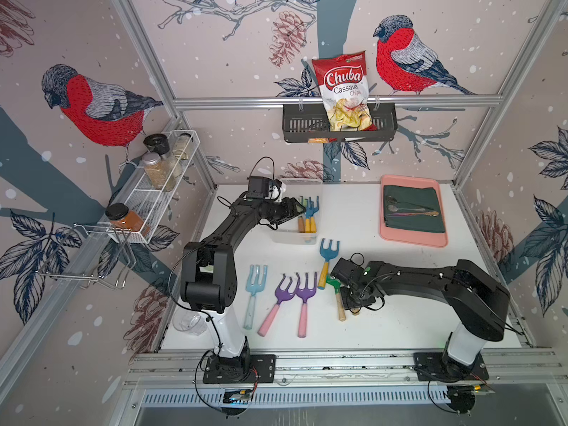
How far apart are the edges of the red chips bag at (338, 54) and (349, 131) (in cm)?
24.2
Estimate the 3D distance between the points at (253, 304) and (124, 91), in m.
0.757
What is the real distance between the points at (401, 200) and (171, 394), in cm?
104.5
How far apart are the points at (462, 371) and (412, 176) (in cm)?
83.1
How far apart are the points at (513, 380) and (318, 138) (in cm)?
93.3
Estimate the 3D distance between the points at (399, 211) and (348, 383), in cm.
66.9
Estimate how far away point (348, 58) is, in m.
0.831
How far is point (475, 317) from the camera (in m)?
0.447
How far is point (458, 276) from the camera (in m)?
0.505
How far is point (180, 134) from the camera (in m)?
0.920
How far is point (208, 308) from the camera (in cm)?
53.1
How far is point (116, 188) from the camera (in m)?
0.721
